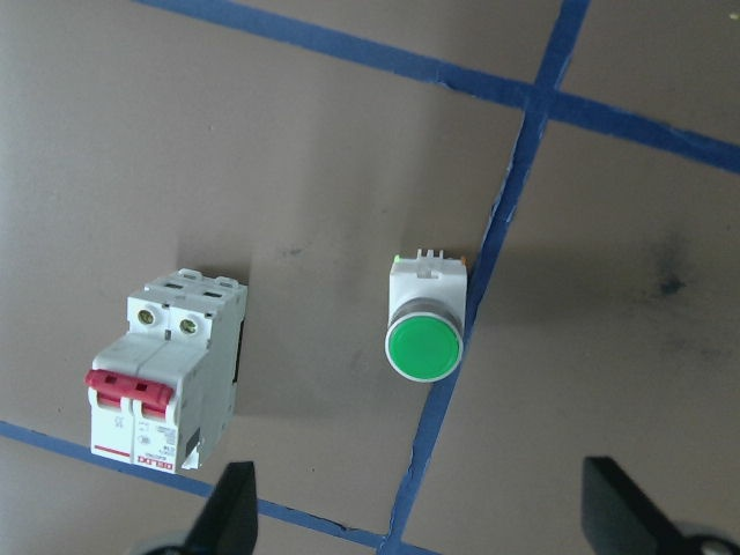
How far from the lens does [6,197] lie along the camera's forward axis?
0.25 m

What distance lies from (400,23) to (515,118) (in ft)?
0.20

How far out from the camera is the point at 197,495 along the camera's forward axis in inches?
11.66

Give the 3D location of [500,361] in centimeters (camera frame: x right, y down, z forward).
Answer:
(5.8, 4.1, 25.0)

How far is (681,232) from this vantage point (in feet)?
0.73

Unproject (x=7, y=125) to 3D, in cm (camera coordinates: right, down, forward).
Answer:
(-16.9, -6.8, 24.3)

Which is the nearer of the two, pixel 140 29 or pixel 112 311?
pixel 140 29

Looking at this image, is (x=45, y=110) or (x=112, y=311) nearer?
(x=45, y=110)

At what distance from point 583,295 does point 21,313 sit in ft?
0.91

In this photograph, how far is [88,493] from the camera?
0.30 meters

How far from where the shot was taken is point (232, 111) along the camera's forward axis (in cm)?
23.0

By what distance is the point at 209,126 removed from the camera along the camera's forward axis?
9.18 inches

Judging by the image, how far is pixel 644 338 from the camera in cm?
23.8

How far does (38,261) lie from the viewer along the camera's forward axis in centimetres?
26.3

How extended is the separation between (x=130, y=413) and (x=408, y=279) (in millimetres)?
116

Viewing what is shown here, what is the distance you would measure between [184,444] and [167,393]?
1.22 inches

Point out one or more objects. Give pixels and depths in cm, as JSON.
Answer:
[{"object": "circuit breaker", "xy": [165, 370], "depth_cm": 19.9}, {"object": "button", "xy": [427, 326], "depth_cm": 18.4}]

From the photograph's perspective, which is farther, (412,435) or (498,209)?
(412,435)
